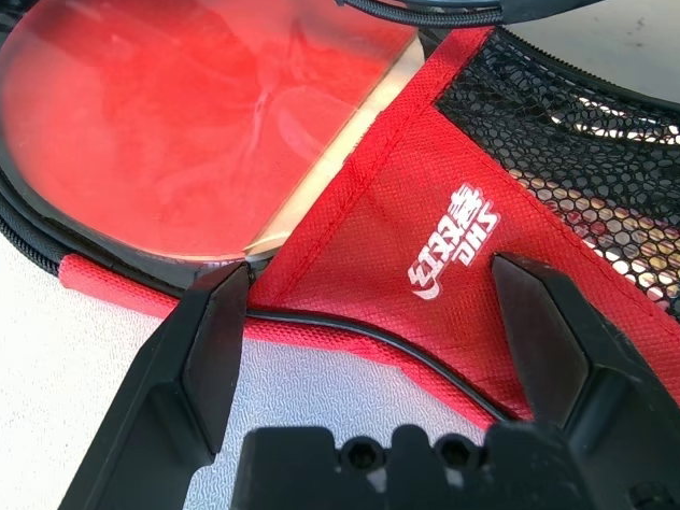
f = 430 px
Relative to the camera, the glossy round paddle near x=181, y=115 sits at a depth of 15.3 cm.
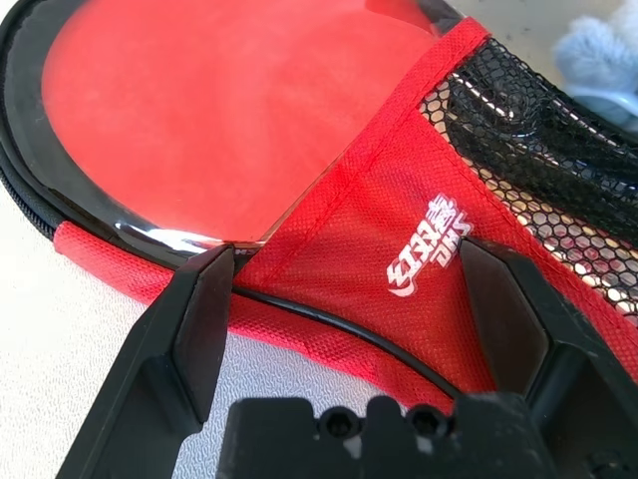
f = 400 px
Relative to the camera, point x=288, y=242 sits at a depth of 12.2 cm.
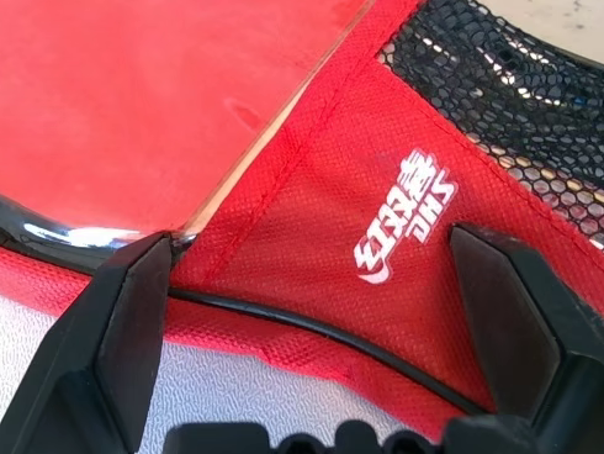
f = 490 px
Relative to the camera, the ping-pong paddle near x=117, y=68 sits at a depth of 14.3 cm.
